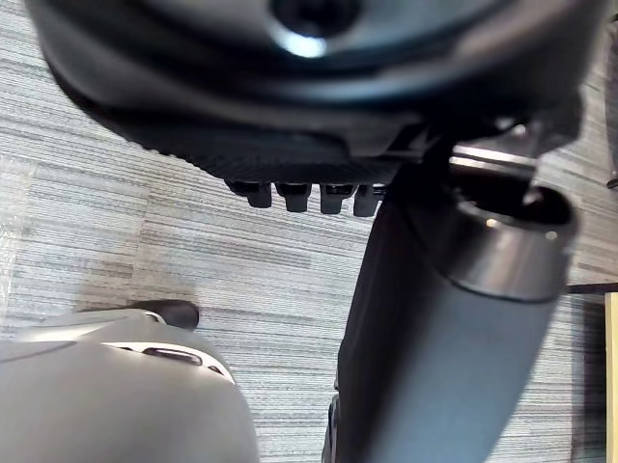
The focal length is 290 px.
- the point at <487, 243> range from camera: 37 mm
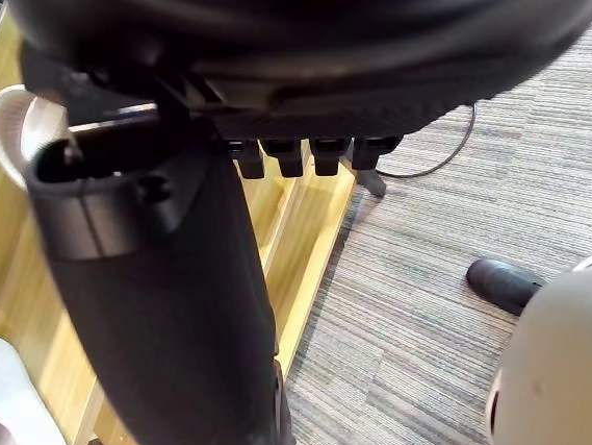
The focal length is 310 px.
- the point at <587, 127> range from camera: 476 mm
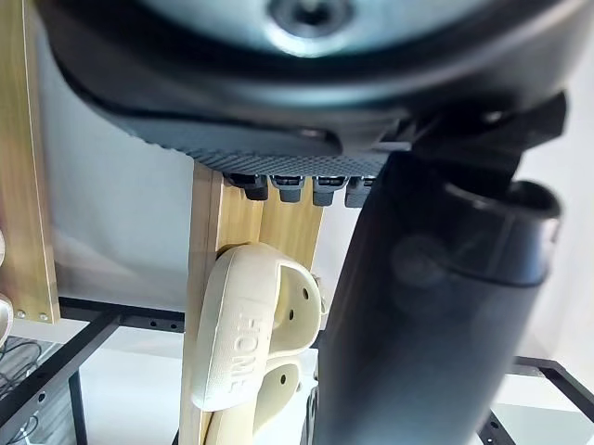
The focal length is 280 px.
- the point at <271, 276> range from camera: 137 mm
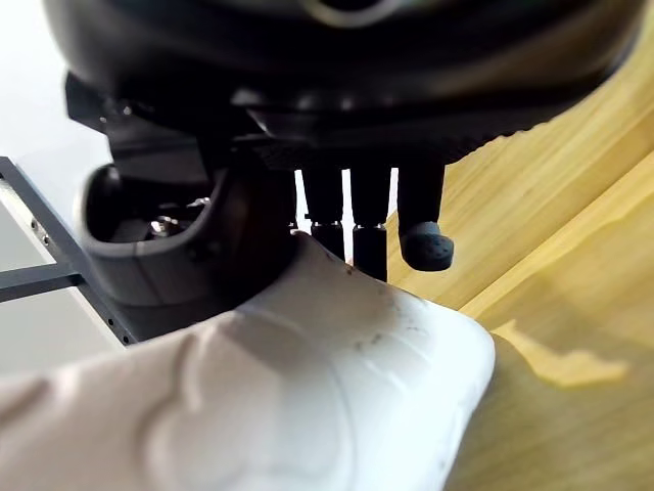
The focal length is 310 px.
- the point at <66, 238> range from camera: 388 mm
